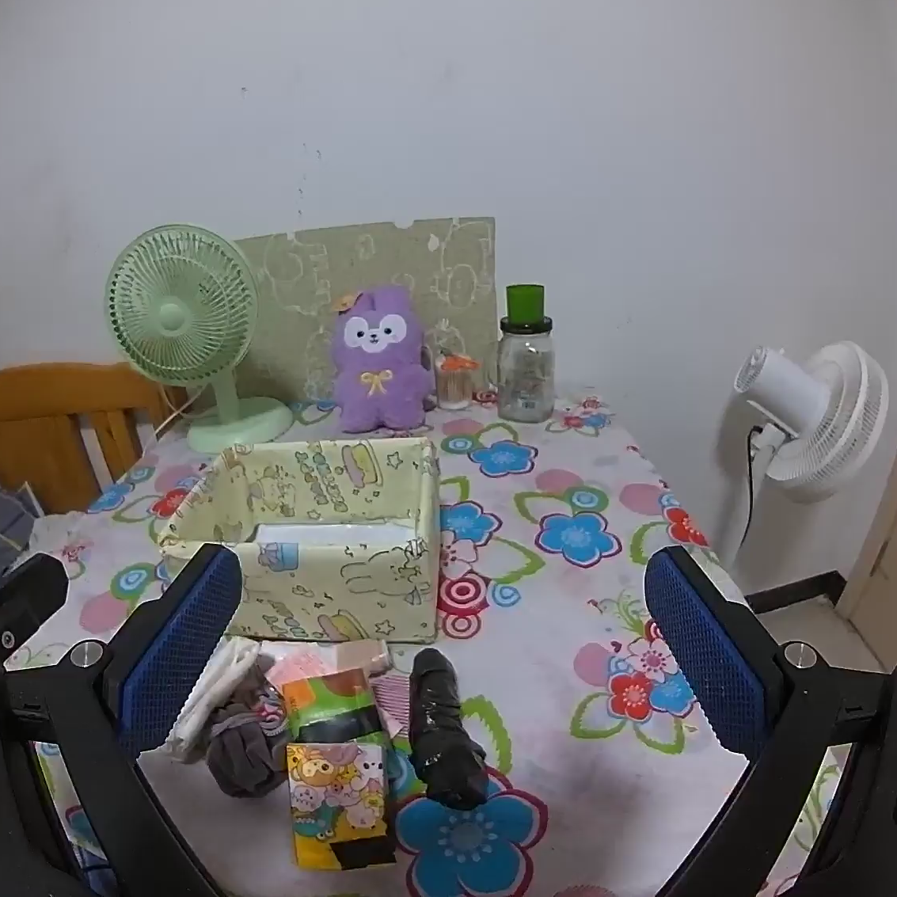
Someone named the side of the purple plush toy that the green desk fan is on and got it wrong. Which side did they name, left or right?
a) left
b) right
Answer: b
Suppose the image is rotated so its right edge becomes the top edge. Would the purple plush toy be below or above the green desk fan?
a) below
b) above
Answer: b
